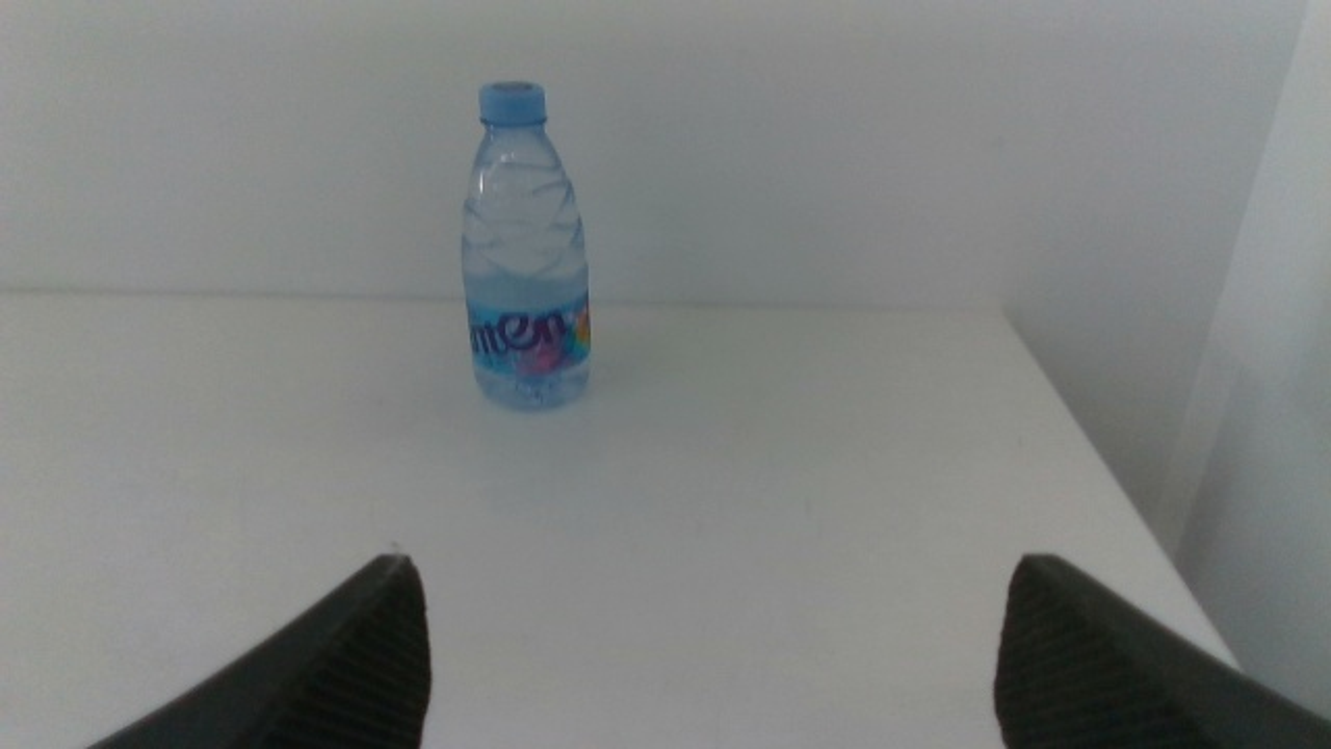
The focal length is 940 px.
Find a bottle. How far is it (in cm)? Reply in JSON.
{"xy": [525, 256], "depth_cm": 48.2}
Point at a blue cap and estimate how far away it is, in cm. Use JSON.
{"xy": [510, 96], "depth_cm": 46.2}
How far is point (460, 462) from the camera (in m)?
0.48
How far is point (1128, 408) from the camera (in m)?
0.69
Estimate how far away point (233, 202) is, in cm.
63.0
